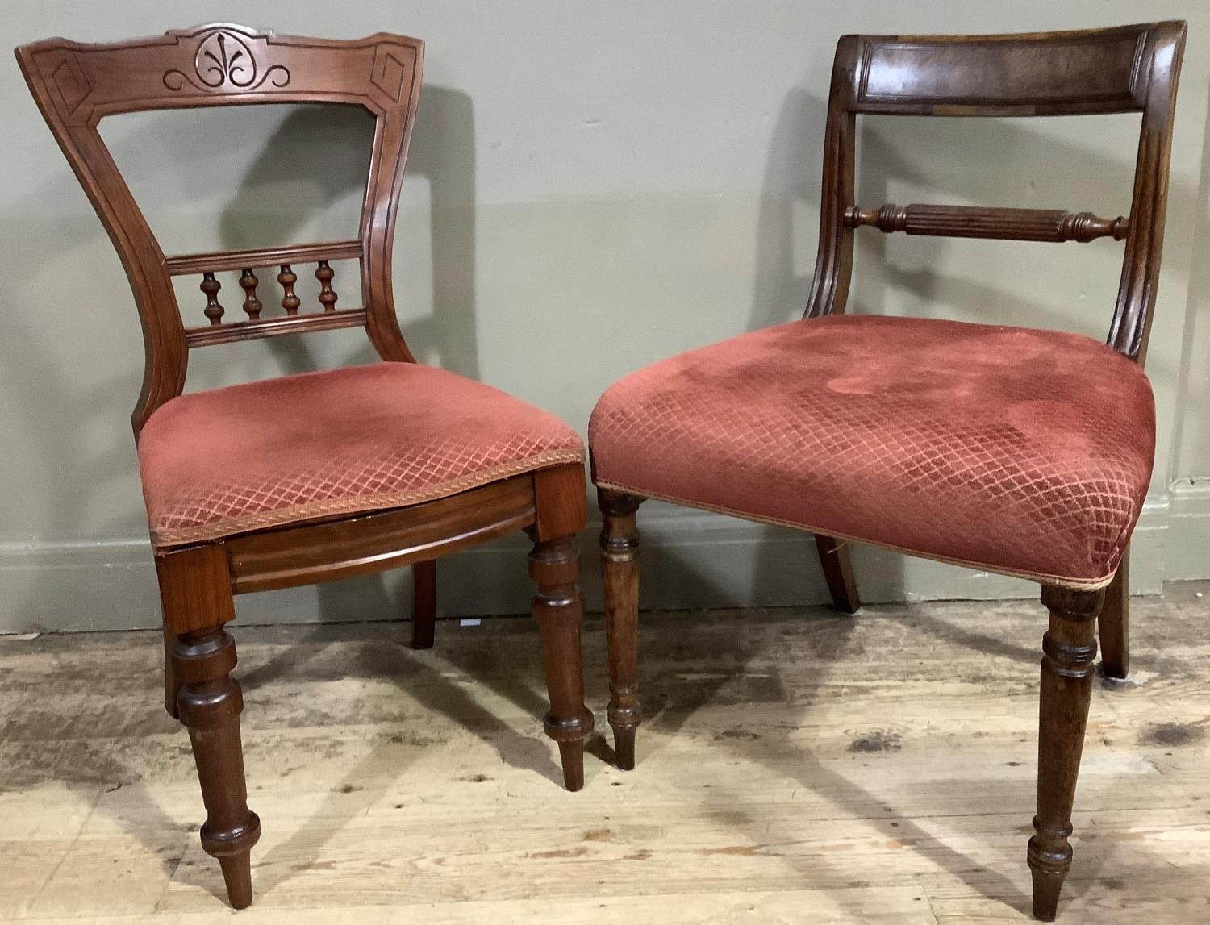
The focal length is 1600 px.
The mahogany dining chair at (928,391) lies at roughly 4.6 ft from the camera.
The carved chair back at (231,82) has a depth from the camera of 5.3 ft.
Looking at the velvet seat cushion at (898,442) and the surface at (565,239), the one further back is the surface at (565,239).
